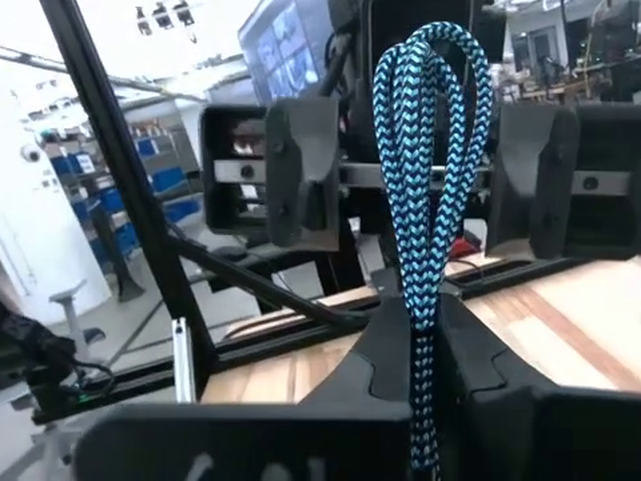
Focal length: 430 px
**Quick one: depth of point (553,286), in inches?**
26.1 inches

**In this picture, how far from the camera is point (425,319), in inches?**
3.5 inches

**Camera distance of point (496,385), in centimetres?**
6.1 centimetres

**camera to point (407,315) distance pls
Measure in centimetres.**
9.1 centimetres

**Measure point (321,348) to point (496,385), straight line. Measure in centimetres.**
67.6 centimetres

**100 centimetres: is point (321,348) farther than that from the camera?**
No

